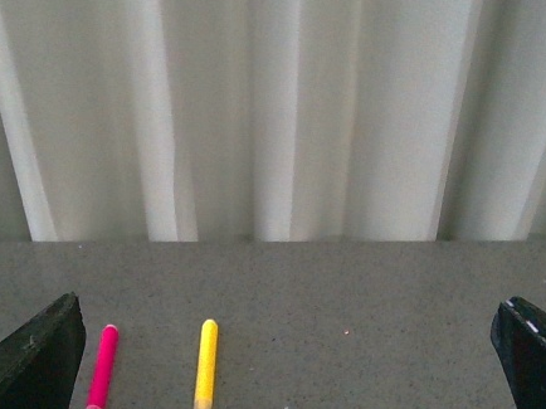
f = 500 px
1. checking depth order, the spot at pixel (322, 235) or the spot at pixel (48, 147) nearer the camera?
The spot at pixel (48, 147).
2. Is the spot at pixel (432, 285) in excess of 250 mm from the lens?
Yes.
3. Given the spot at pixel (327, 402) and the spot at pixel (452, 145), return the one farther from the camera.
The spot at pixel (452, 145).
